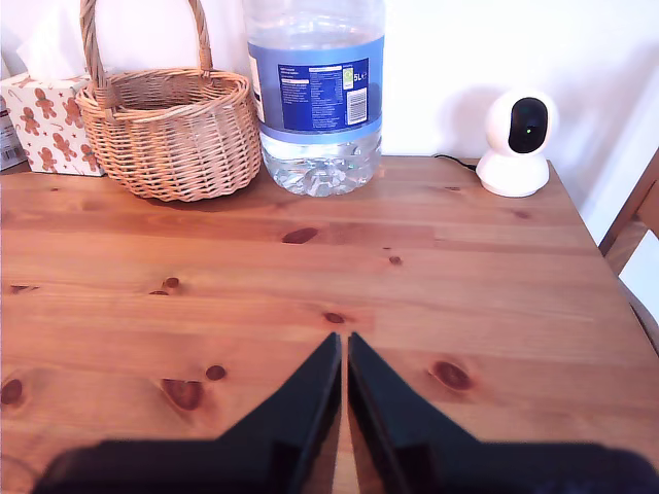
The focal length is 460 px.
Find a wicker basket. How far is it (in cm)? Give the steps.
Pixel: (172, 133)
Edges: (76, 100), (250, 100)
Size in the image = 250 − 76 = 174 px
Physical size ≈ 19.5 cm
Distance = focal length × physical size ÷ size in the image = 460 × 19.5 ÷ 174 = 51.6 cm
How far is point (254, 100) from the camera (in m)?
0.570
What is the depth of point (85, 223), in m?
0.548
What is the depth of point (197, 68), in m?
0.633
